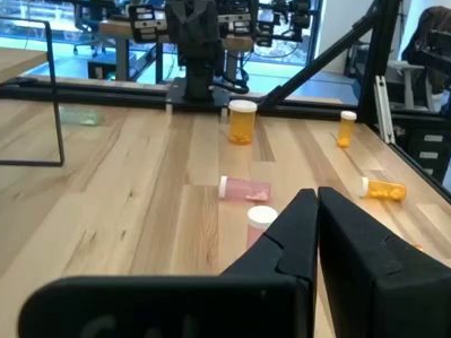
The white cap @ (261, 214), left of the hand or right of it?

To center on the white cap @ (261, 214), the arm must translate left.

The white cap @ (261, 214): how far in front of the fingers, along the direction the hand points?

Measured along the approach axis, the fingertips are short of the white cap @ (261, 214) by 18.4 centimetres.

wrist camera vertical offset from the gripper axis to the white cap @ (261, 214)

From the hand camera's perspective, the white cap @ (261, 214) is offset from the gripper centerline by 11.6 centimetres down.

